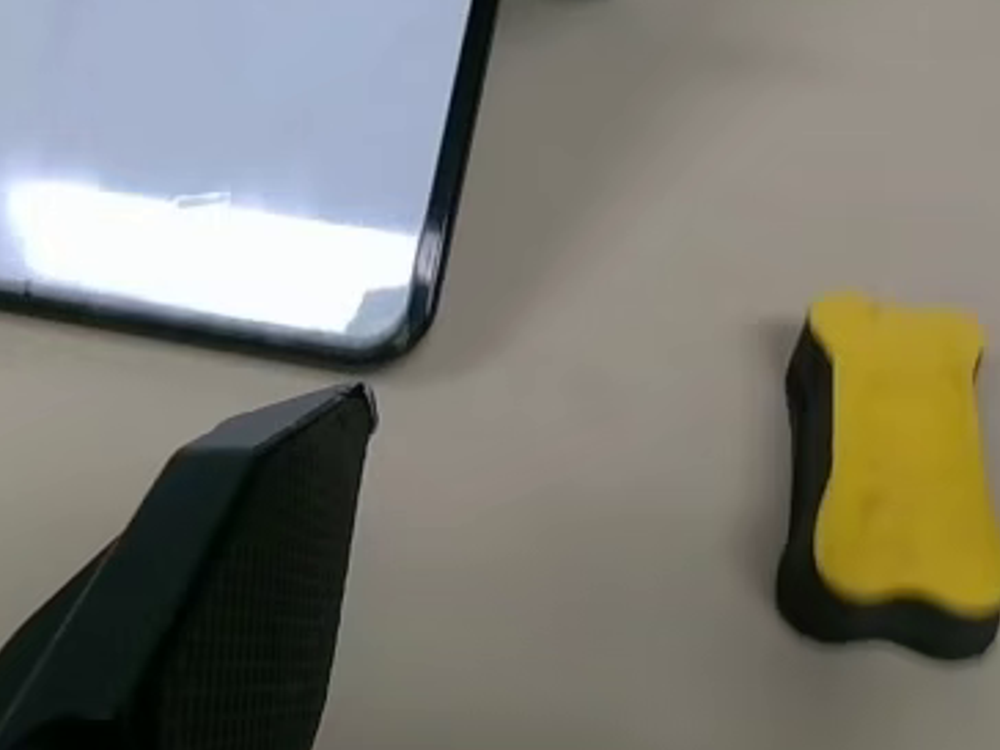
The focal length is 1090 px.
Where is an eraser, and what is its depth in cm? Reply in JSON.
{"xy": [896, 506], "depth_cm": 18.8}
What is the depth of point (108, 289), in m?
0.209
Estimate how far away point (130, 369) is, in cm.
21.2
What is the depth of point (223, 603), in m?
0.069
